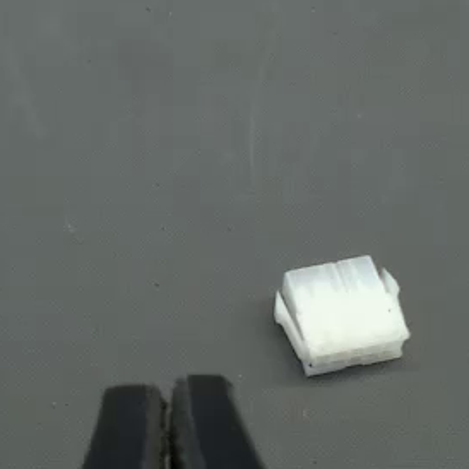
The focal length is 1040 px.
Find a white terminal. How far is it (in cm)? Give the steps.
Position in the image: (336, 308)
Edge pixels: (283, 326), (397, 303)
Size in the image = sqrt((397 - 283)**2 + (326 - 303)**2) = 116 px
Real size ~ 2.8 cm
Depth = focal length * real size / size in the image = 1040 * 2.8 / 116 = 25.1 cm
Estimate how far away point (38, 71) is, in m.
0.32
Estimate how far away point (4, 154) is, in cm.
30.3
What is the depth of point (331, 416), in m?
0.25
